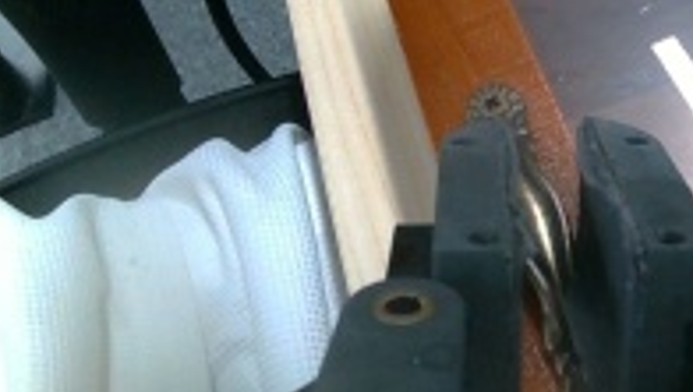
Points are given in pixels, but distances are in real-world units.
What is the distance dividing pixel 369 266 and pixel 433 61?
2.69 inches

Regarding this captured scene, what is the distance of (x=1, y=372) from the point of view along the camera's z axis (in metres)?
0.251

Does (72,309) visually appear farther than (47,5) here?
No

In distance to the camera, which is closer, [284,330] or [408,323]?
[408,323]

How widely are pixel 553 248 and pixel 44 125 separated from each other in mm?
1354

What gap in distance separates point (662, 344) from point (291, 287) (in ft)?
0.669

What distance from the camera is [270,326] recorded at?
0.887 feet

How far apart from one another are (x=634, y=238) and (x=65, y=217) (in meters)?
0.271

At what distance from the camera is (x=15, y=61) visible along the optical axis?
1412 mm

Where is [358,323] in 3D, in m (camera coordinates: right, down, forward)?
(0.001, 0.011, 0.068)

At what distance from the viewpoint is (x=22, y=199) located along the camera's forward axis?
0.454 metres

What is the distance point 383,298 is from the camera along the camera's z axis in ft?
0.233

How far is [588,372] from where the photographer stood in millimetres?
88

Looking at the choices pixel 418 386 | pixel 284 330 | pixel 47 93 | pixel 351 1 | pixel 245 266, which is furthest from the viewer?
pixel 47 93

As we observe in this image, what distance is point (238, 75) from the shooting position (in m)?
1.218

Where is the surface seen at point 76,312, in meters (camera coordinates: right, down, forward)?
(-0.088, 0.038, 0.278)

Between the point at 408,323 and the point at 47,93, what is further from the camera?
the point at 47,93

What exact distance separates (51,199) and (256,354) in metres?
0.225

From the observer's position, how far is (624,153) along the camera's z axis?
9.0 centimetres

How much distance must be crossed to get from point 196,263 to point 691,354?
0.820ft

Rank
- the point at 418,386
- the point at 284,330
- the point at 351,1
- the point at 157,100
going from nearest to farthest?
the point at 418,386 < the point at 351,1 < the point at 284,330 < the point at 157,100

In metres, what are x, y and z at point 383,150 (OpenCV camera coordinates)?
(0.011, -0.013, 0.211)

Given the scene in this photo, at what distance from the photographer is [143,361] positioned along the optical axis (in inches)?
11.08
